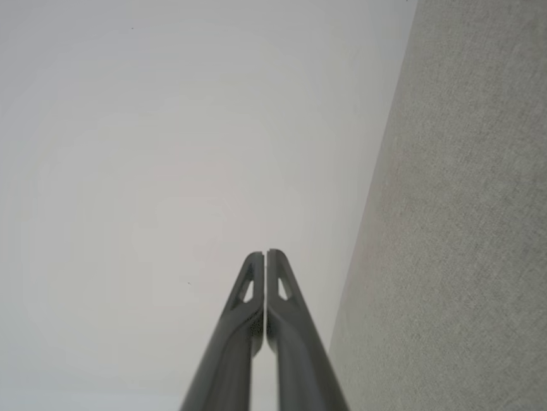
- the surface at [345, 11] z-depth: 46.6 cm.
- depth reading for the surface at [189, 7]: 45.6 cm.
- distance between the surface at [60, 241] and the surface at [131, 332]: 29.0 cm.
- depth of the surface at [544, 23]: 15.3 cm.
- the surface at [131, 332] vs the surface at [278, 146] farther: The surface at [131, 332].
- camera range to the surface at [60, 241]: 62.2 cm.
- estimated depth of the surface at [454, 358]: 21.0 cm.
